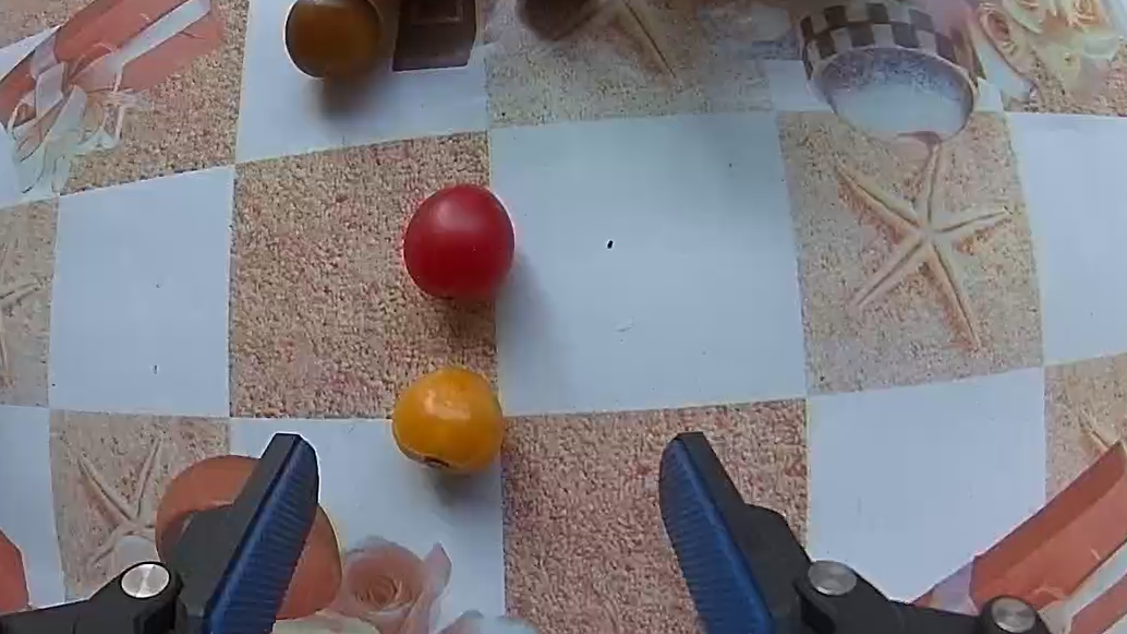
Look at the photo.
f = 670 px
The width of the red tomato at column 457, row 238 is 0.9 in.
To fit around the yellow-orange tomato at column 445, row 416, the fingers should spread 0.8 in.
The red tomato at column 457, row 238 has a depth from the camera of 5.1 in.
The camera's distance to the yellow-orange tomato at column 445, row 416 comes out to 4.9 in.
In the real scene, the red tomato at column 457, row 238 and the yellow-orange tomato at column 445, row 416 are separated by 1.3 in, point to point.
